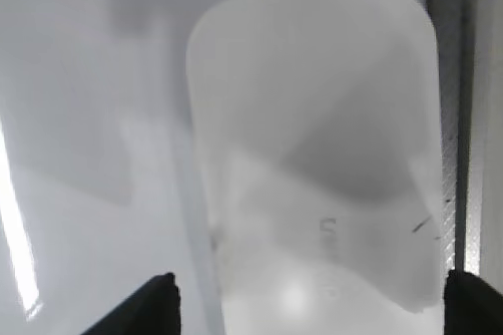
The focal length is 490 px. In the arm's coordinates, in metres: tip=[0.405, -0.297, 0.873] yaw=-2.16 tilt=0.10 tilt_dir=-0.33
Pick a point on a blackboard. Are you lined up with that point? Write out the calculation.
Blackboard: pixel (81, 180)
Where the gripper would land: (309, 285)
Error right in the image ≈ -0.073 m
Error up in the image ≈ 0.019 m
Image right, in the arm's axes = (cos(yaw), sin(yaw)) = (cos(-2.16), sin(-2.16)) = (-0.556, -0.831)
Image up, in the arm's axes = (-sin(yaw), cos(yaw)) = (0.831, -0.556)
Move = error right × image right + error up × image up = -0.073 × (-0.556, -0.831) + 0.019 × (0.831, -0.556) = (0.056, 0.050) m
New position = tip + move = (0.405, -0.297) + (0.056, 0.050) = (0.461, -0.247) m
Length of the move = √(0.056² + 0.050²) = 0.075 m
Lined up (within 0.02 m)? 0.075 ≥ 0.02, so no
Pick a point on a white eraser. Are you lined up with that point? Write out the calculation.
White eraser: pixel (317, 210)
Where the gripper would land: (309, 285)
Error right in the image ≈ 0.002 m
Error up in the image ≈ 0.021 m
Image right, in the arm's axes = (cos(yaw), sin(yaw)) = (cos(-2.16), sin(-2.16)) = (-0.556, -0.831)
Image up, in the arm's axes = (-sin(yaw), cos(yaw)) = (0.831, -0.556)
Move = error right × image right + error up × image up = 0.002 × (-0.556, -0.831) + 0.021 × (0.831, -0.556) = (0.016, -0.013) m
New position = tip + move = (0.405, -0.297) + (0.016, -0.013) = (0.421, -0.310) m
Length of the move = √(0.016² + (-0.013)²) = 0.021 m
Lined up (within 0.02 m)? 0.021 ≥ 0.02, so no
